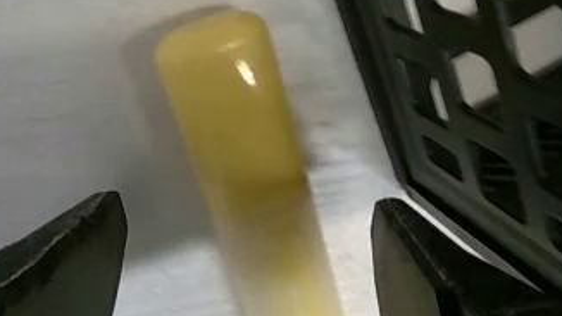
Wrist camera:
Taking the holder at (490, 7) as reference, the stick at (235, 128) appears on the left side in the photo.
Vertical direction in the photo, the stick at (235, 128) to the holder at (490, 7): up.
